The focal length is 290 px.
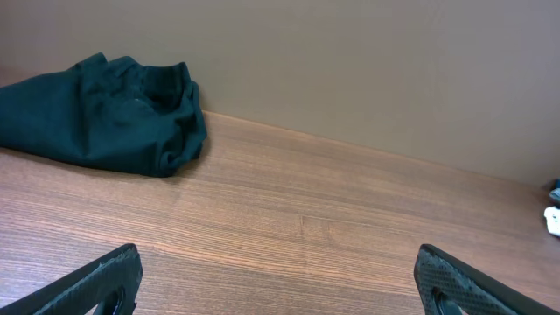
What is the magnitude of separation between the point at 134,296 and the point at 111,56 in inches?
23.21

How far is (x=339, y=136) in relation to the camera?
2.101 ft

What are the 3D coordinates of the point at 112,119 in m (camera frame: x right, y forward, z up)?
(-0.252, 0.423, 0.058)

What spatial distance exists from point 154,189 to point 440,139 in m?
0.60

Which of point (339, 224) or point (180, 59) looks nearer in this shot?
point (339, 224)

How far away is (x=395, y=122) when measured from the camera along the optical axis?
2.039 ft

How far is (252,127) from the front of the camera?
0.59m

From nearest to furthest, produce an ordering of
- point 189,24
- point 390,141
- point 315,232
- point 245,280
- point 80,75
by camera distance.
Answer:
point 245,280
point 315,232
point 80,75
point 189,24
point 390,141

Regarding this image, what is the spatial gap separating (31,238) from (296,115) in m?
0.47

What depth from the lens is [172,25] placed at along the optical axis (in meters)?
0.52

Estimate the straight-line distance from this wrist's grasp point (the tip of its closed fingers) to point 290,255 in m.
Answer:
0.24

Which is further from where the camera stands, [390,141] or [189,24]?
[390,141]

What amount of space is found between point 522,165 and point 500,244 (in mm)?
353

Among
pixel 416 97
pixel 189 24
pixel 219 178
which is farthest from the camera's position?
pixel 416 97

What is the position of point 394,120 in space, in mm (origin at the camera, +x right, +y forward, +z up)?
(248, 617, 83)

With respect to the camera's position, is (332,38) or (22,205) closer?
(22,205)

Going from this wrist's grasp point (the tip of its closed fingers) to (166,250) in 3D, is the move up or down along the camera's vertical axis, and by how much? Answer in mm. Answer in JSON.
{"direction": "down", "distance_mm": 61}

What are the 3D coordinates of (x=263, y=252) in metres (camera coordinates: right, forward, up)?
(-0.019, 0.318, -0.105)

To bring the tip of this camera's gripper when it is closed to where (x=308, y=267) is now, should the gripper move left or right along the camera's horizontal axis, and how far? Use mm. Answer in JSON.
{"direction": "right", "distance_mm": 32}

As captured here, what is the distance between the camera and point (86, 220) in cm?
29.5

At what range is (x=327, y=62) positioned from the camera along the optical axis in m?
0.55

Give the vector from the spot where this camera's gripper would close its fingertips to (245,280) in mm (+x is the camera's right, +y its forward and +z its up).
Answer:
(-34, 188, -88)

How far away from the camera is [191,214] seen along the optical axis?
340 millimetres

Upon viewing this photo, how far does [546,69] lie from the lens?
0.56 meters

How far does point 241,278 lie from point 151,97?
1.111ft

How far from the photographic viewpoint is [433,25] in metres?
0.52

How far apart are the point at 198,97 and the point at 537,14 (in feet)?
2.06
